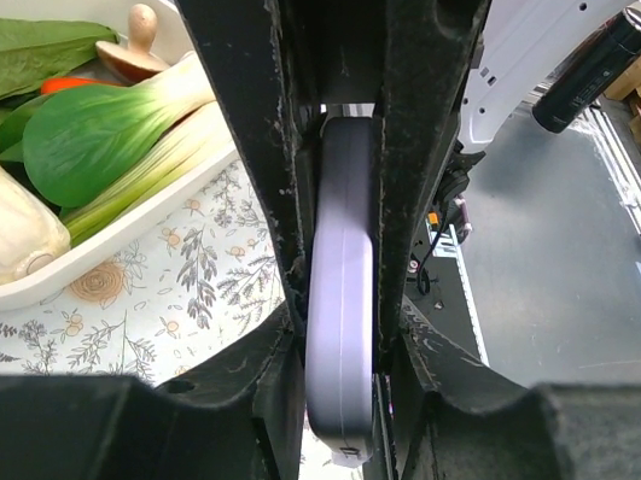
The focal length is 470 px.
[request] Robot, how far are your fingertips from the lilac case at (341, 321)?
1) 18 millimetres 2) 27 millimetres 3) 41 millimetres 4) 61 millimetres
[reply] 4
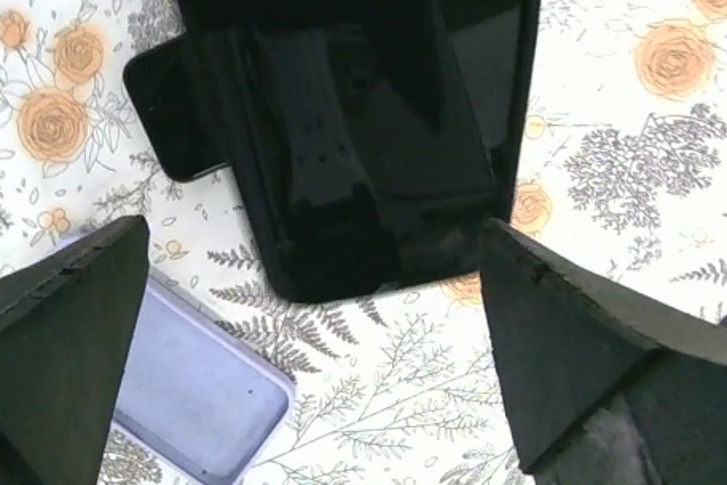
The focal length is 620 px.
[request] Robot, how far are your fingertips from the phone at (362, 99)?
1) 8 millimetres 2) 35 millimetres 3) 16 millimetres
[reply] 2
